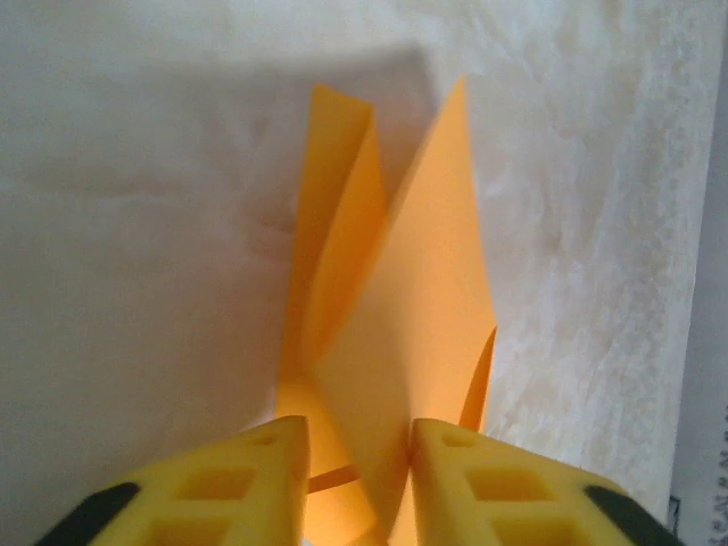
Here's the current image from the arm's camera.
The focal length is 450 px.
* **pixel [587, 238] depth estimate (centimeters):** 23
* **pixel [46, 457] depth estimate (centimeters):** 7
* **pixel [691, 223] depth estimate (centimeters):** 43
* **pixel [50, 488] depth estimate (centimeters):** 7
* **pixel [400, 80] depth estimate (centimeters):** 12
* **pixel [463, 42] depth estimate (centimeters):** 14
